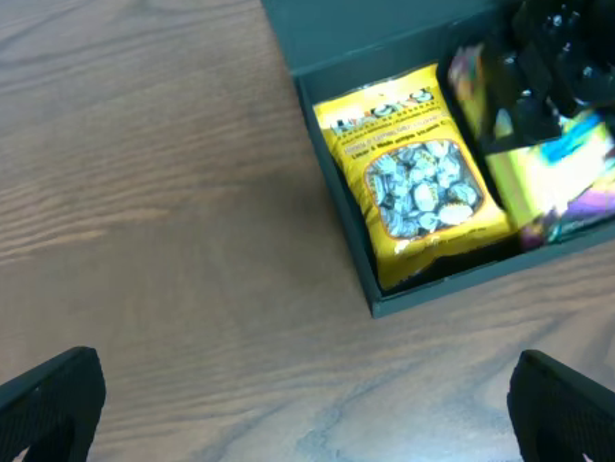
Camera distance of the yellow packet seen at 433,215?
33.5 centimetres

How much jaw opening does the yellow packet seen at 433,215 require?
9.5 centimetres

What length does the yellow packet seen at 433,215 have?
15.4 centimetres

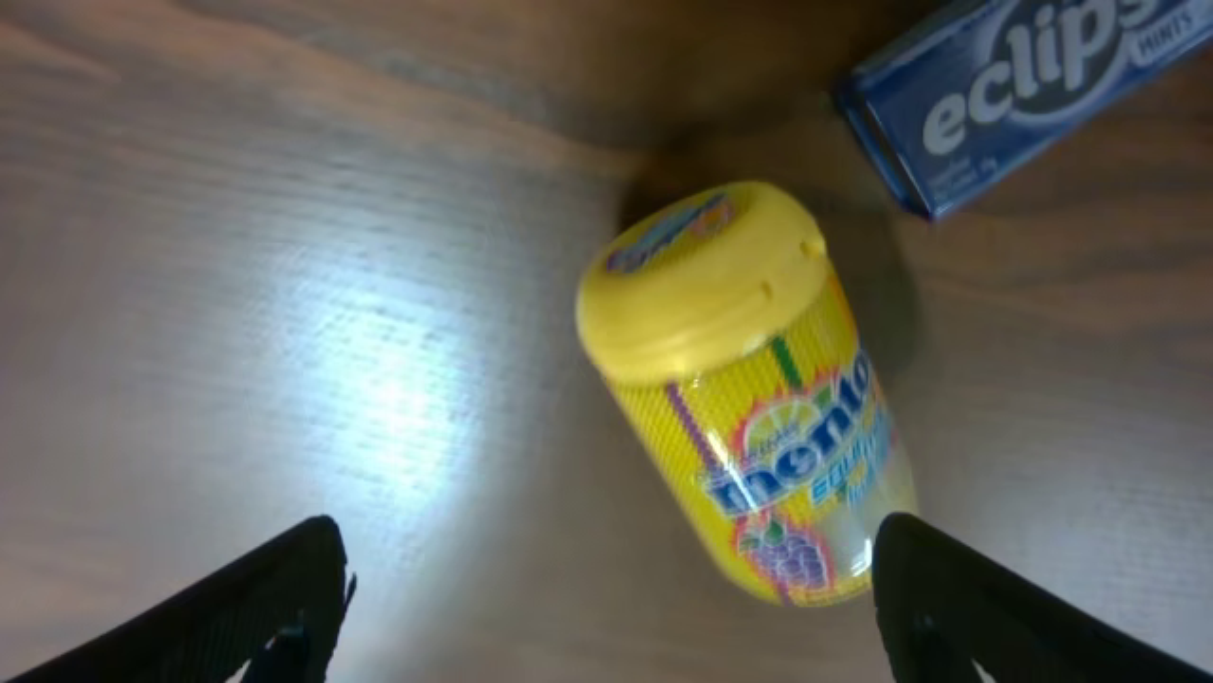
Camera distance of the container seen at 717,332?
12.1 centimetres

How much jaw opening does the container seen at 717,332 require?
5.2 centimetres

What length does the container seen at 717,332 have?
10.2 centimetres

